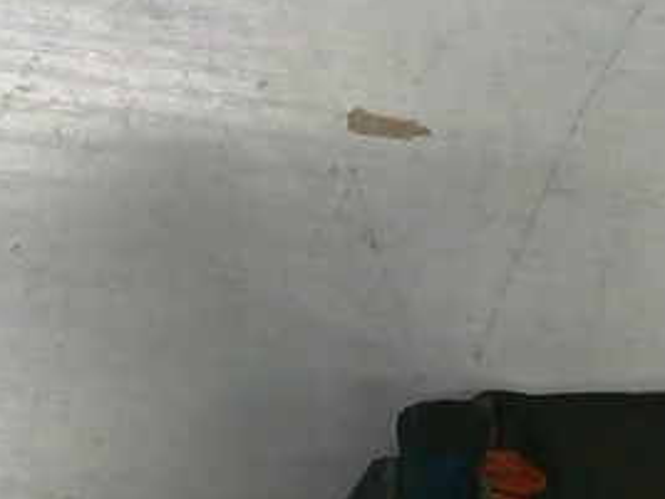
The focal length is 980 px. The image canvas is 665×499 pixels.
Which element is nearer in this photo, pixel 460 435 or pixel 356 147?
pixel 460 435

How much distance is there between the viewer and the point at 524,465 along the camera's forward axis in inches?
5.98

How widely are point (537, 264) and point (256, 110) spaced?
4.9 centimetres

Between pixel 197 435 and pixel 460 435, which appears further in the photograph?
pixel 197 435

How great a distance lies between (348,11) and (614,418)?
0.08m

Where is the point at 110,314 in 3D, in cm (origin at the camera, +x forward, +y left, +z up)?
(14.4, 3.1, -1.0)

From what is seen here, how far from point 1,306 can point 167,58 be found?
4.1 centimetres

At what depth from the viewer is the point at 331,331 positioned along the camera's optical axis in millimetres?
150

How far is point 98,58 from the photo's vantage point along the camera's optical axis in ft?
0.47

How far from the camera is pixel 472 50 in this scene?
0.15 m

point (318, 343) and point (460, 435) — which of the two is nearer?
point (460, 435)

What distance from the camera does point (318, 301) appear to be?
0.490 feet

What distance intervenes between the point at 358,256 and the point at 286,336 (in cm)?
1.6

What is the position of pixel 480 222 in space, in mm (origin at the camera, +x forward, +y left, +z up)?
(153, -23, 4)

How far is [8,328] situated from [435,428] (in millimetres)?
62

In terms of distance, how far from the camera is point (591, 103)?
6.14 inches

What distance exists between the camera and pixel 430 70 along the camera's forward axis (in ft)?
0.50

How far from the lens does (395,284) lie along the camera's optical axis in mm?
151

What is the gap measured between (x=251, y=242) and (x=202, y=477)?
0.118 ft

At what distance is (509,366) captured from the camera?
15.5 cm

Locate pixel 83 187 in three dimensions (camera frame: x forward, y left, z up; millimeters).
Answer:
(143, 34, 8)
